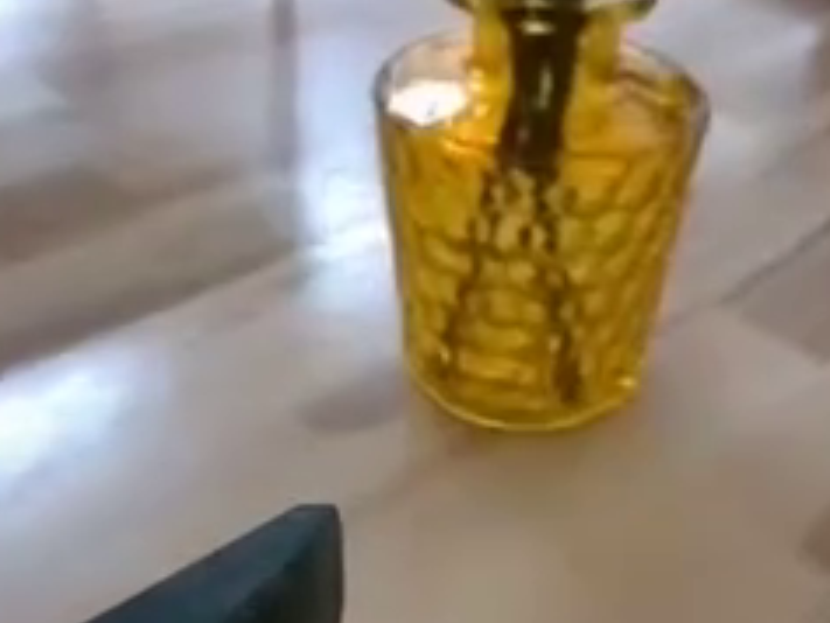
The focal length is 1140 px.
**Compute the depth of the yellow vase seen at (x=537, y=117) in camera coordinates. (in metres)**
0.233 metres

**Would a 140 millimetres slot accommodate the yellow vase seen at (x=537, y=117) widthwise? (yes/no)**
yes

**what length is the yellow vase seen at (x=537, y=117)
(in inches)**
3.8 inches

